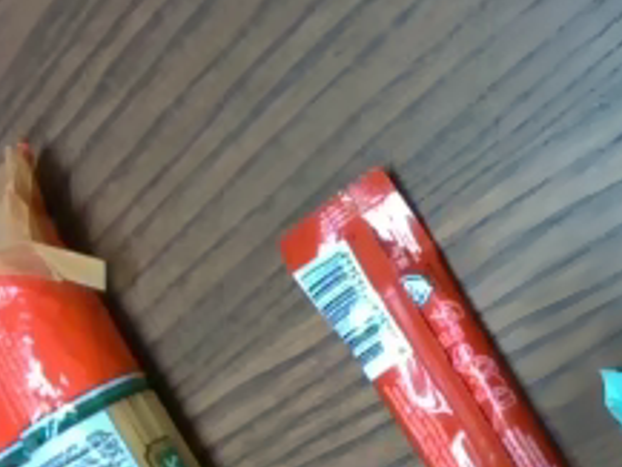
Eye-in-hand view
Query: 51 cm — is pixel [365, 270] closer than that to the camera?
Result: Yes
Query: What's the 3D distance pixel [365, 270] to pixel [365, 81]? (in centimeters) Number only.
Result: 4.6
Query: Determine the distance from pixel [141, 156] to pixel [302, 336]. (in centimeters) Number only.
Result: 6.6
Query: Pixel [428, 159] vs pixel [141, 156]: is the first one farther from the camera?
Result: No
